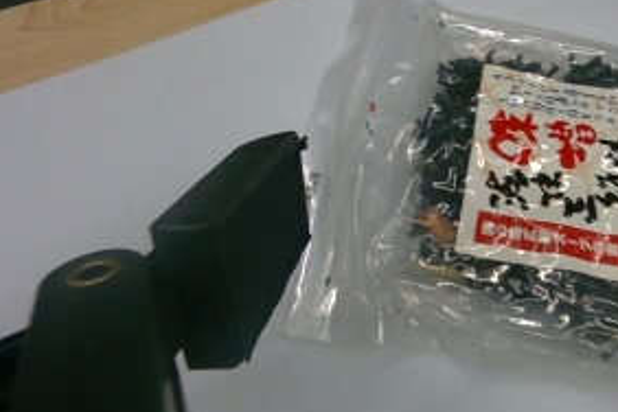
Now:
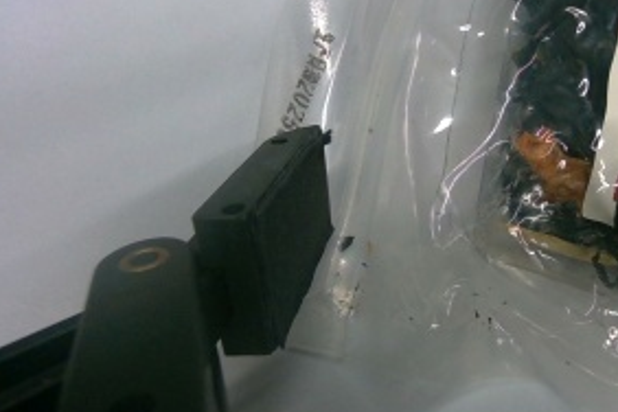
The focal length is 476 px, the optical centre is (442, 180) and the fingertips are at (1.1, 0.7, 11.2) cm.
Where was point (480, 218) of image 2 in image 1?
[395, 259]
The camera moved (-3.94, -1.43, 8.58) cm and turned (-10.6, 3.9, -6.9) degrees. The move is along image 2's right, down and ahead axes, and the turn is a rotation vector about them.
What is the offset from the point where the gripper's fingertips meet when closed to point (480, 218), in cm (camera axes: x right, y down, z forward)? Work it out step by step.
Match in image 1: (395, 259)
Lens distortion: small
With the camera's turn undone = (395, 259) rotated by (10.6, -3.9, 6.9) degrees = (359, 163)
Parallax in x = 359 - 480 = -121 px
Pixels from centre = 359 - 442 = -83 px
Depth = (focal length * move right - pixels from centre * move ahead) / parallax = (476 * (-3.94) - (-83) * 8.58) / (-121) = (-1875.44 - (-712.14)) / (-121) = -1163.3 / (-121) = 9.6 cm
Right of the camera = (x - centre x) * depth / focal length = (480 - 442) * 9.6 / 476 = 0.8 cm
Down from the camera = (y - centre y) * depth / focal length = (218 - 180) * 9.6 / 476 = 0.8 cm
Offset = (right, down, depth) - fingertips = (0.8, 0.8, 9.6) - (1.1, 0.7, 11.2) = (-0.3, 0.1, -1.6) cm
Between the fingers? yes
